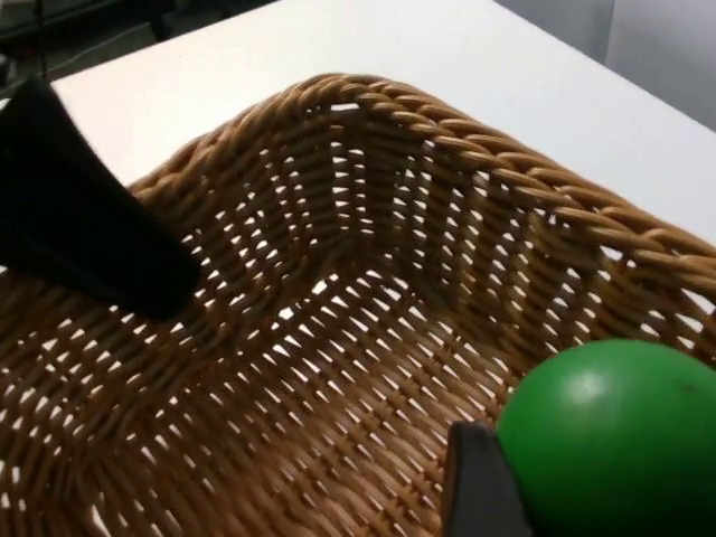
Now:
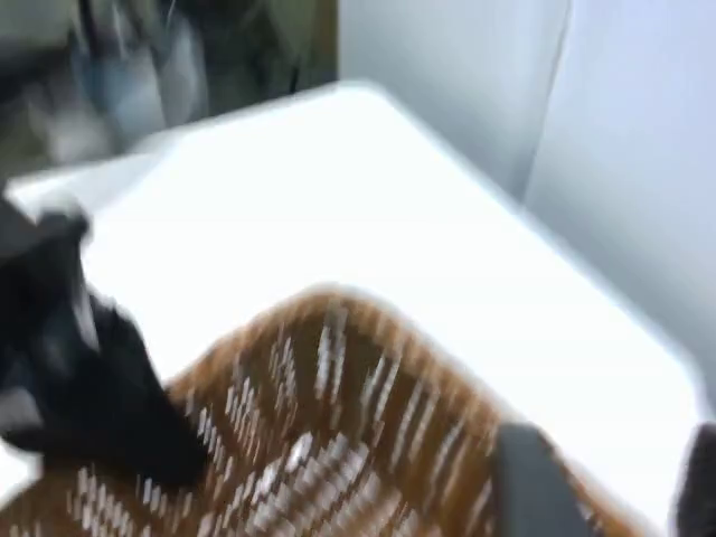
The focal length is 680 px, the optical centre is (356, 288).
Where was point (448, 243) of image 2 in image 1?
[529, 84]
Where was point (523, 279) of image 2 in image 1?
[623, 116]
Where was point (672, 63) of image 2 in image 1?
out of view
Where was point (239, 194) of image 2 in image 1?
[286, 55]
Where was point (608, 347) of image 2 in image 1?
out of view
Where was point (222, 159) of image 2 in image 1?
[266, 21]
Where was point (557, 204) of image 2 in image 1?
[665, 28]
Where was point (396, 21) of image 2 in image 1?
out of view
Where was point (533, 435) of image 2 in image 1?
on the gripper
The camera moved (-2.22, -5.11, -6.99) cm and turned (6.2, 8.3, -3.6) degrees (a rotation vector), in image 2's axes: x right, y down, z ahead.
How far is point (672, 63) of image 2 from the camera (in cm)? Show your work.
In image 1: out of view, so can't triangulate
Depth by eye ≈ 52.5 cm
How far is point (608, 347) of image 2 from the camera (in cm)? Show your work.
In image 1: out of view, so can't triangulate
Depth by eye ≈ 55.8 cm
